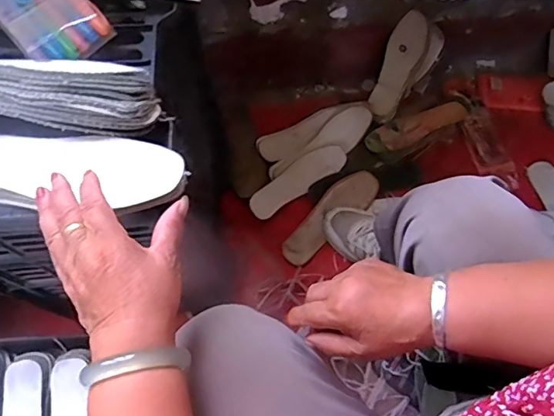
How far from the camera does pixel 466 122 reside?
3.198ft

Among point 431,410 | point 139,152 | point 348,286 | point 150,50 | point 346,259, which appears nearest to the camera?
point 348,286

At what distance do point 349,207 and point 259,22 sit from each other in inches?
14.55

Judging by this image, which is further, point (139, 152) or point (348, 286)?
point (139, 152)

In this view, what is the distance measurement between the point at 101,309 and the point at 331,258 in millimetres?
587

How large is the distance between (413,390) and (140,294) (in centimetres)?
61.3

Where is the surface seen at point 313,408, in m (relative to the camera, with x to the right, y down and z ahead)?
(0.032, 0.176, 0.423)

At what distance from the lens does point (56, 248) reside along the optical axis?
37.1 cm

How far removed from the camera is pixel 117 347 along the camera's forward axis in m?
0.341

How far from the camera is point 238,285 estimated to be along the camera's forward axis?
87.5 cm

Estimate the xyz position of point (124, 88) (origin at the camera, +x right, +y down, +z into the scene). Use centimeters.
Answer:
(-13.3, -10.4, 43.5)

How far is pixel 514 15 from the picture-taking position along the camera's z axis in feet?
3.157

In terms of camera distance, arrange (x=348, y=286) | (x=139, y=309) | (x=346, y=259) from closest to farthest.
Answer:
(x=139, y=309) < (x=348, y=286) < (x=346, y=259)

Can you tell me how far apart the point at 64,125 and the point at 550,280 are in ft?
1.393

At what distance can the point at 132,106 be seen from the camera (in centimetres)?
43.3

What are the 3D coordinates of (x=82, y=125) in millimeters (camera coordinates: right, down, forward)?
(-169, -72, 436)

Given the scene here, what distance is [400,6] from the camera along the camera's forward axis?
87.8 cm

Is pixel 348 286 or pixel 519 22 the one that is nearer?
pixel 348 286

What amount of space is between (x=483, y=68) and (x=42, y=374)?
101.2 cm

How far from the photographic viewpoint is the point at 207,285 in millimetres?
866

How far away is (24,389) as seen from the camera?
683mm

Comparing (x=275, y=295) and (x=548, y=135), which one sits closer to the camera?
(x=275, y=295)

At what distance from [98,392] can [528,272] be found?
331 millimetres
